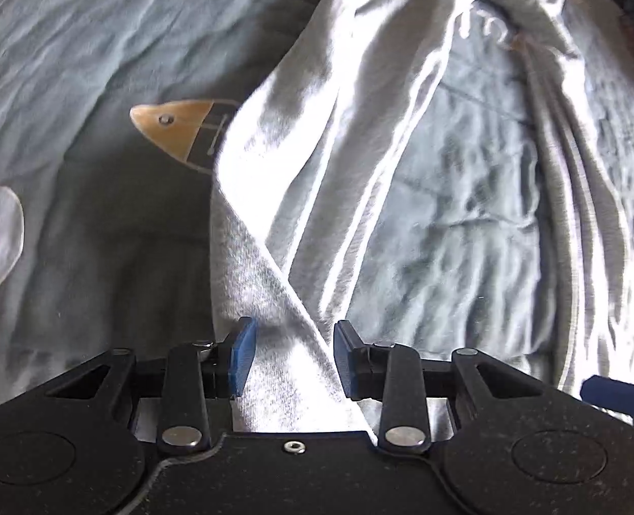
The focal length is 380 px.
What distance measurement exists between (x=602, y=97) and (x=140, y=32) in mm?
593

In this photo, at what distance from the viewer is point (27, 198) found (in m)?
0.18

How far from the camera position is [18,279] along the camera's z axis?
168 mm

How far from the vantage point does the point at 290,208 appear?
214 millimetres

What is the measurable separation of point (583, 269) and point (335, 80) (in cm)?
27.3

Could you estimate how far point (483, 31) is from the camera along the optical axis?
13.37 inches

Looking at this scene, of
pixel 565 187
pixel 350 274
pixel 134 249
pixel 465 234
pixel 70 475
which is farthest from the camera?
pixel 565 187

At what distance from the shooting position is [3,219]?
169 millimetres

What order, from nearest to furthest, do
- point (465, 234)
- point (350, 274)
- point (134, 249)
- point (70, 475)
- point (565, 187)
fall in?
1. point (70, 475)
2. point (134, 249)
3. point (350, 274)
4. point (465, 234)
5. point (565, 187)

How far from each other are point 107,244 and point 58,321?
53mm

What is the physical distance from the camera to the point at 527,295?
26.6cm

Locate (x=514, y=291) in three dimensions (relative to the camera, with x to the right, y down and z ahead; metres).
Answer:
(0.151, 0.028, 0.262)

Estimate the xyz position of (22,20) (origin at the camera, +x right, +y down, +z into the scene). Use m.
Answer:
(-0.233, -0.186, 0.189)

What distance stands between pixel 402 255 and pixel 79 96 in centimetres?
23.9

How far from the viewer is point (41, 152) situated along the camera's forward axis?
18.3cm

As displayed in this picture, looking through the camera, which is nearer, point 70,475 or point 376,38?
point 70,475

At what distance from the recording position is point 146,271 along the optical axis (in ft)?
0.63

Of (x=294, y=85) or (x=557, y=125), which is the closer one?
(x=294, y=85)

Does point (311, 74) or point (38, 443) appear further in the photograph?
point (311, 74)

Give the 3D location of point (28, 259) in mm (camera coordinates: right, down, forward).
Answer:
(-164, 3, 172)

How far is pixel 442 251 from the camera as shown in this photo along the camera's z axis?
0.826 feet

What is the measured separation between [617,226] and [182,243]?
39.9cm

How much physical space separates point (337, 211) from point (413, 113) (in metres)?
0.10
